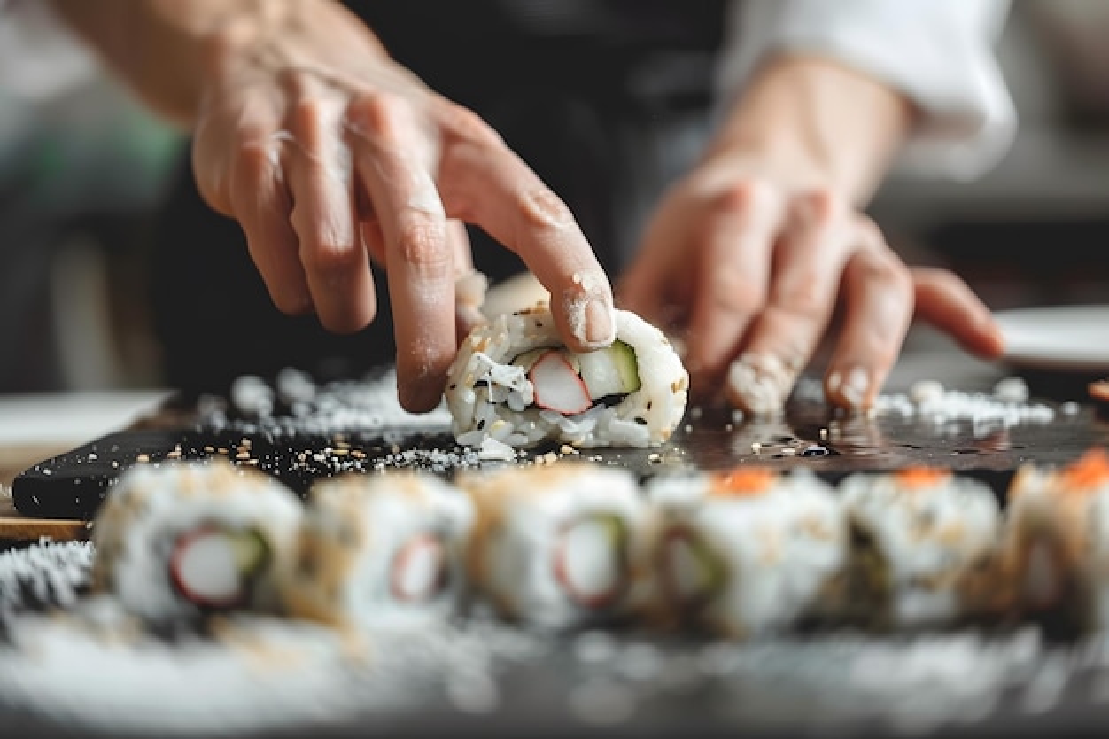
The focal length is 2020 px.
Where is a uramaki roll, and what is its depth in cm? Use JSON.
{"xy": [566, 385], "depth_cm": 44.4}
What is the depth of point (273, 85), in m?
0.505
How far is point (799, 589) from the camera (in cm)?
33.2
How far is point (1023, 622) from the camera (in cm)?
33.2
